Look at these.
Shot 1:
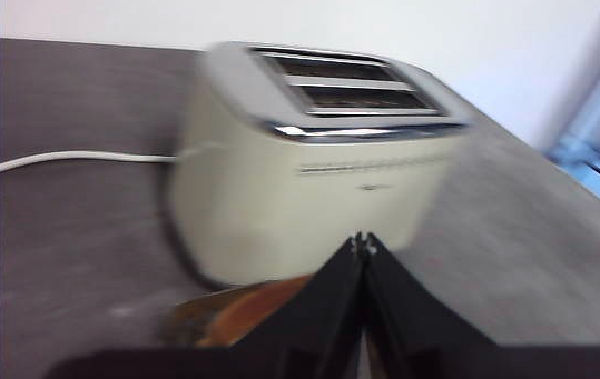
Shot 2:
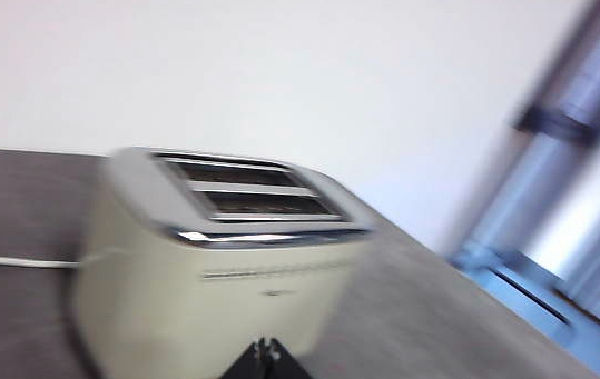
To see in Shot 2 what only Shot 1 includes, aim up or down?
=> down
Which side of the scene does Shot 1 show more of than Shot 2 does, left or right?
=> left
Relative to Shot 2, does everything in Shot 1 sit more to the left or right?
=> right
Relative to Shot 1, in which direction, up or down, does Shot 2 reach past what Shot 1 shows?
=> up
